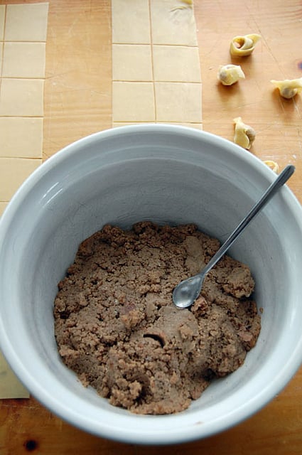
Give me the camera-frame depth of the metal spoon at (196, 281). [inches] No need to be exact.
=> Approximately 22 in.
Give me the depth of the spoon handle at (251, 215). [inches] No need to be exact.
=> Approximately 21 in.
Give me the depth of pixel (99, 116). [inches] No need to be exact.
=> Approximately 28 in.
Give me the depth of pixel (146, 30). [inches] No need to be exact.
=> Approximately 29 in.
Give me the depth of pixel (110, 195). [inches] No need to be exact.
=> Approximately 23 in.
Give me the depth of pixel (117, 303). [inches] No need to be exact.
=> Approximately 22 in.
